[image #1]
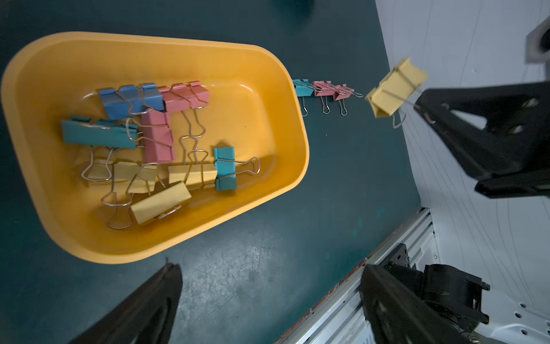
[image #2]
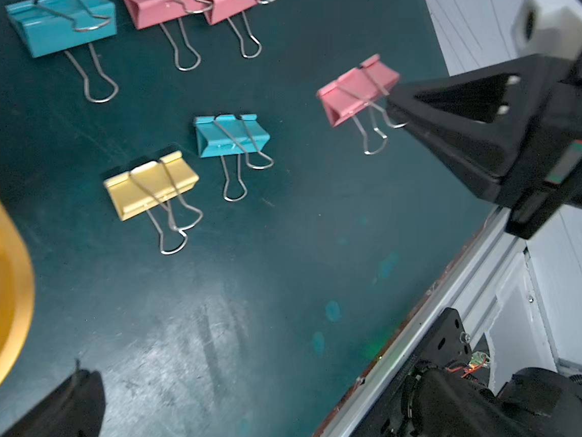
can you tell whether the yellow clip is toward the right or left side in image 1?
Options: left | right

right

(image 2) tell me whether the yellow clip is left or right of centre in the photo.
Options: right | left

left

